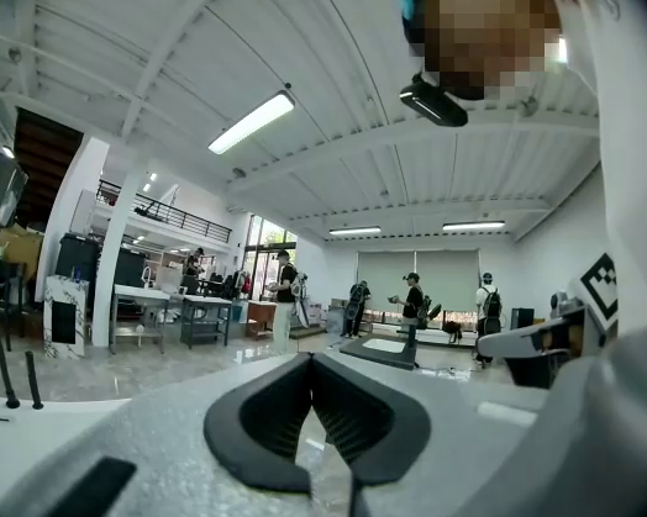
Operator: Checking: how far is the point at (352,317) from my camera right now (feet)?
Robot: approx. 15.2 feet
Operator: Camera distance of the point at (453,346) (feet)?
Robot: approx. 13.6 feet
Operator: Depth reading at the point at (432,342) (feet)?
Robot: approx. 14.6 feet
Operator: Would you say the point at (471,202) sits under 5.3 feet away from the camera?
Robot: no
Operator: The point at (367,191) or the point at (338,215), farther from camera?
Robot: the point at (338,215)
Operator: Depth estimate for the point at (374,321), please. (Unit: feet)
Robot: approx. 17.1 feet
